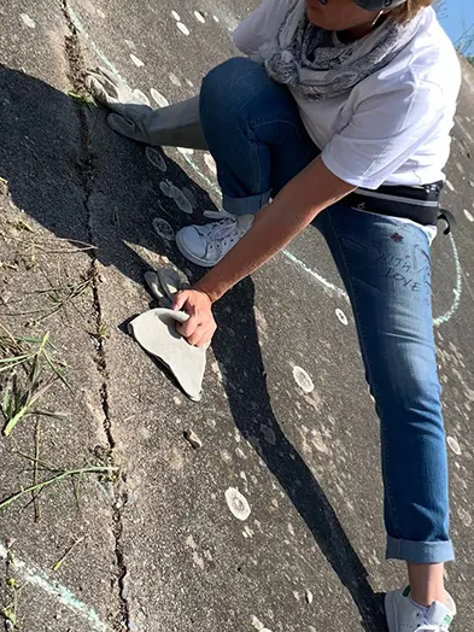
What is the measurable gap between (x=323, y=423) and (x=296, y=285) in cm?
62

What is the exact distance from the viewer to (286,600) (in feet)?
7.02

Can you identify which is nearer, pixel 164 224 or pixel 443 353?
pixel 164 224

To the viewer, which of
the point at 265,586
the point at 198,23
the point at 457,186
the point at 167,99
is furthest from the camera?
the point at 457,186

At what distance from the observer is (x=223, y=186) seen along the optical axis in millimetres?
2742

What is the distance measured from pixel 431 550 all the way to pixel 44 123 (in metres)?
1.60

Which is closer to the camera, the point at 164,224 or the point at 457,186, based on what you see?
the point at 164,224

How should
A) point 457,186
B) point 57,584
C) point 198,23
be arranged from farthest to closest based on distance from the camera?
1. point 457,186
2. point 198,23
3. point 57,584

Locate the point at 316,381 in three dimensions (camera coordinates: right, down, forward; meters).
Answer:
(0.25, 0.21, 2.86)

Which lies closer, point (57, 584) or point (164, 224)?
point (57, 584)

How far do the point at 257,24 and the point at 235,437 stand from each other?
1.25 meters

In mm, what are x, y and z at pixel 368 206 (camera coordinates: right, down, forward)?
(376, -313, 2550)

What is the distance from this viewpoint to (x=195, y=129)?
280cm

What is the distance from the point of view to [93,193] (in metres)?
2.55

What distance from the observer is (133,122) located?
2831 mm

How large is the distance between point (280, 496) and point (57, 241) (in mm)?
876

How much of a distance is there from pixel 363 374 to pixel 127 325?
113 cm

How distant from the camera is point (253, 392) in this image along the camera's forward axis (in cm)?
254

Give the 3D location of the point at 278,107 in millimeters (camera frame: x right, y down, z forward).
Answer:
(120, -607, 2595)

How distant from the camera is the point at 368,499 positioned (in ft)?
8.80

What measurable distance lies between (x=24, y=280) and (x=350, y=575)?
3.79ft

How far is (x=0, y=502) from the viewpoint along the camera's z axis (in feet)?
5.63

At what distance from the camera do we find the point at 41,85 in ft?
8.72
